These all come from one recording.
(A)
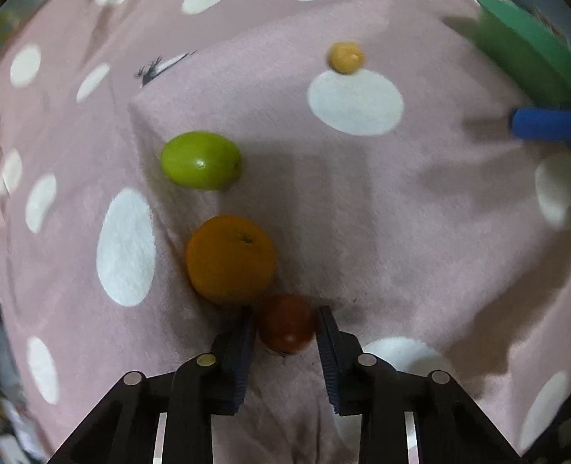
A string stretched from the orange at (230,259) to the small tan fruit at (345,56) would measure 160 mm.
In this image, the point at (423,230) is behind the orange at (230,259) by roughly 26 mm.
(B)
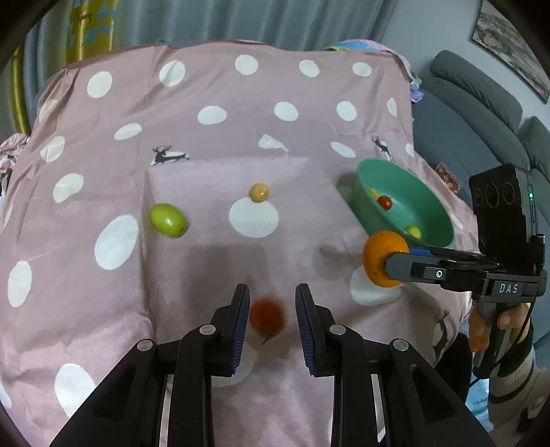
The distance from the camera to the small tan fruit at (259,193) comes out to 294 mm.
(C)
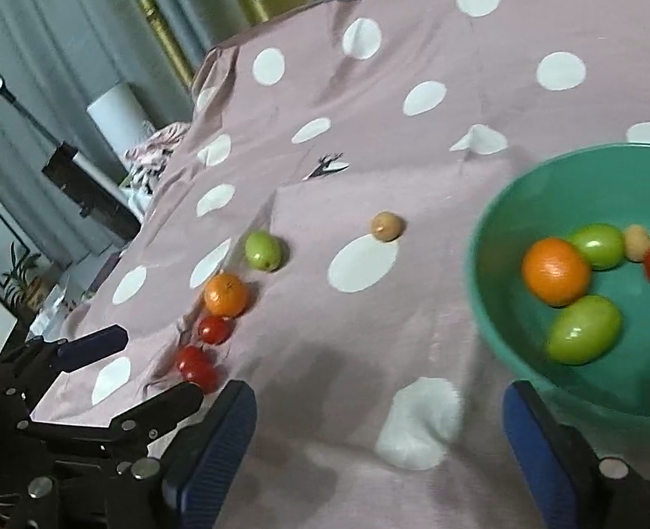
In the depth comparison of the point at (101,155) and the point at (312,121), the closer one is the point at (312,121).
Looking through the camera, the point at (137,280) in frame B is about 171 mm away.
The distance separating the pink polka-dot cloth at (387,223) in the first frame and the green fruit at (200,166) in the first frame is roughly 105 mm.
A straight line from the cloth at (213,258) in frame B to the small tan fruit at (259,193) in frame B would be 113 mm long.
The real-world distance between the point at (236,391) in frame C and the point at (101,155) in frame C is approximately 1789 mm.
